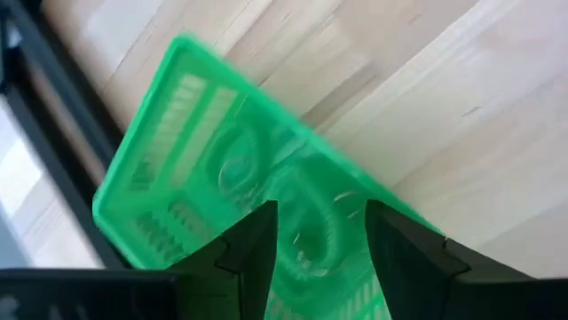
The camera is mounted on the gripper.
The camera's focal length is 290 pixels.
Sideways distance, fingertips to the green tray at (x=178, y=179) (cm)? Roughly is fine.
left by 8
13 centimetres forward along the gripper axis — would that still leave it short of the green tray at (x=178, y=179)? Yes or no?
no
